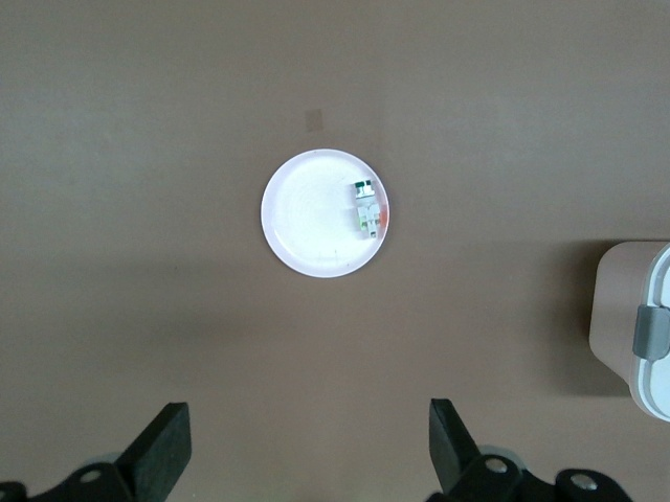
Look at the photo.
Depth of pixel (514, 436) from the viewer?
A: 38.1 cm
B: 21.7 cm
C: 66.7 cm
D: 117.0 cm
C: 66.7 cm
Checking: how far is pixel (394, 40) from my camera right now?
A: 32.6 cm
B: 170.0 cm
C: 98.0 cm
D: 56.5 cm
D: 56.5 cm
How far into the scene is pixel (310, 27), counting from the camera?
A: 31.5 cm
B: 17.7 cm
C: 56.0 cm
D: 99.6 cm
C: 56.0 cm
